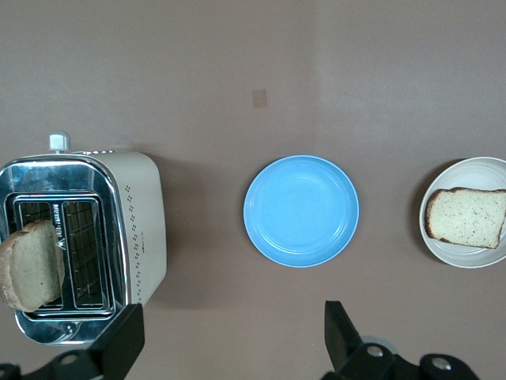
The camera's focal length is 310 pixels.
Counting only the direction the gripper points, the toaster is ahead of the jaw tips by 20.9 centimetres.
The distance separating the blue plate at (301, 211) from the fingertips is 39.0 centimetres.
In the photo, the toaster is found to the left of the gripper.
